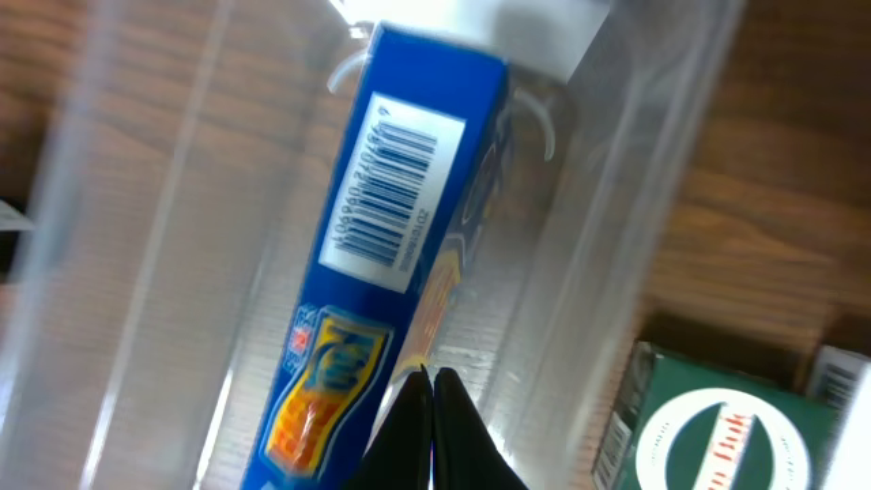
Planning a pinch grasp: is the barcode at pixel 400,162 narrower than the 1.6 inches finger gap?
Yes
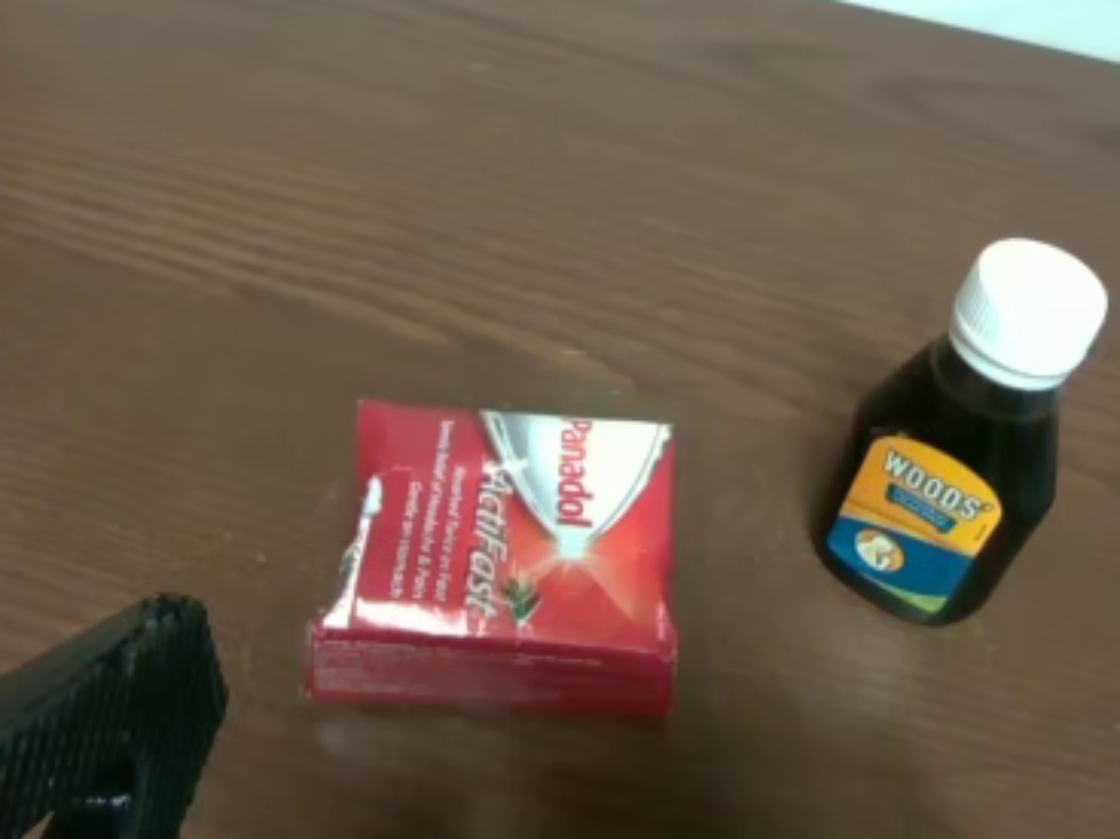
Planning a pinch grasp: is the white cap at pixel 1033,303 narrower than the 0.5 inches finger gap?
No
